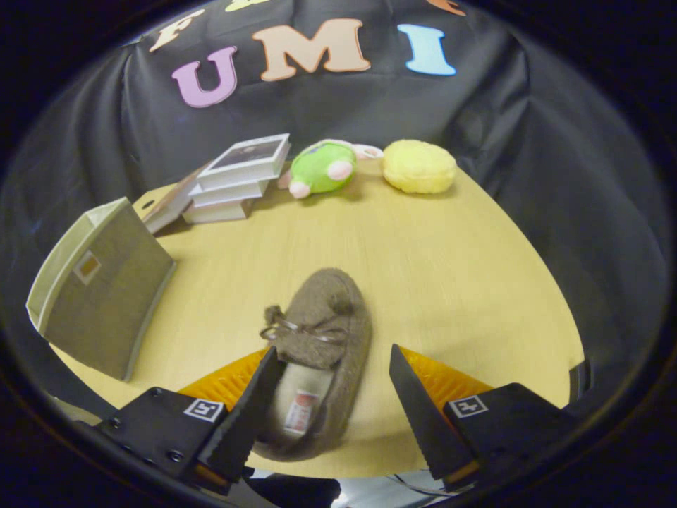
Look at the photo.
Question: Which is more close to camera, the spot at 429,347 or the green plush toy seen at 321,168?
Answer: The spot at 429,347.

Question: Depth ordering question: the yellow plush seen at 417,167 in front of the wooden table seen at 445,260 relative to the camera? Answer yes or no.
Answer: No.

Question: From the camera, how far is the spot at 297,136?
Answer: 0.726 m.

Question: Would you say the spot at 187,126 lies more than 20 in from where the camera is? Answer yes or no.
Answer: Yes.

